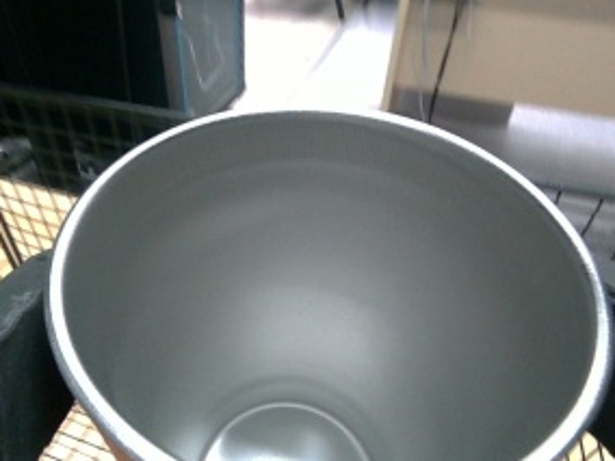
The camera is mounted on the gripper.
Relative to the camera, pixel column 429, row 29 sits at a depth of 1.295 metres.
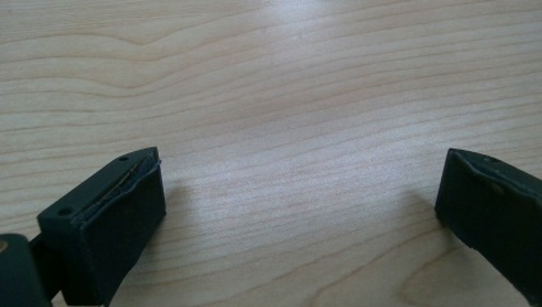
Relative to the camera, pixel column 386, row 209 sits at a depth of 0.098 metres.
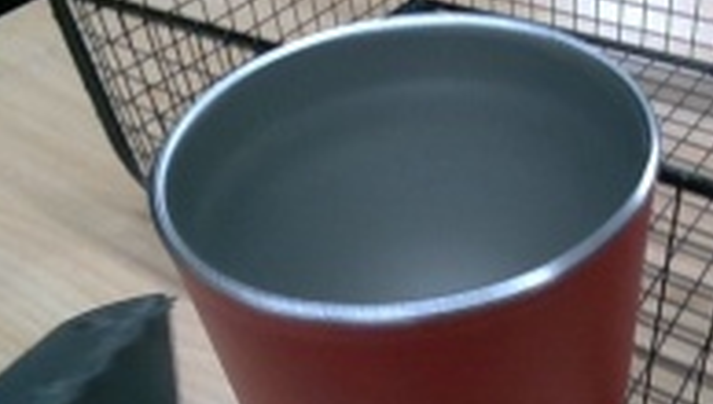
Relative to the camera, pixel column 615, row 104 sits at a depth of 0.144 metres.
